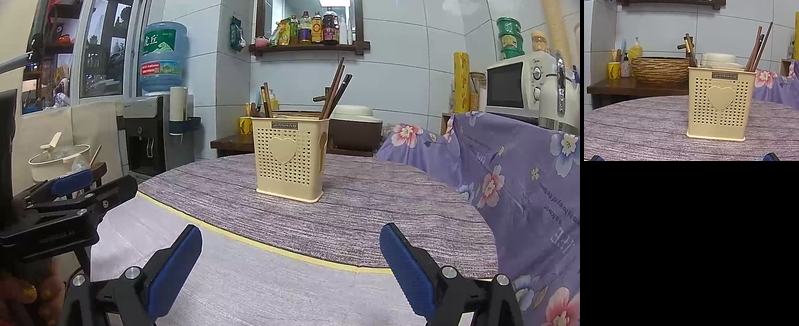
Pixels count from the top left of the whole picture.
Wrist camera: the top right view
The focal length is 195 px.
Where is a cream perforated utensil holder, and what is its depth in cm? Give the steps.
Position in the image: (719, 105)
Opposite edges: (689, 101), (750, 106)
Span in the image = √((750 − 689)² + (106 − 101)²) = 61 px
True span ≈ 12.8 cm
Depth = focal length × true span ÷ span in the image = 195 × 12.8 ÷ 61 = 40.9 cm
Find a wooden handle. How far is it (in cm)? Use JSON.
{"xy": [691, 51], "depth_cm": 44.0}
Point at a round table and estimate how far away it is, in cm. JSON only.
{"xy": [651, 135], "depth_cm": 42.1}
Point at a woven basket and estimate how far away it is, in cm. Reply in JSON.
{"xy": [659, 69], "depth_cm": 95.0}
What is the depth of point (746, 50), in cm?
135.8
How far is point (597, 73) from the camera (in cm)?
106.8
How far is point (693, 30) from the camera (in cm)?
131.5
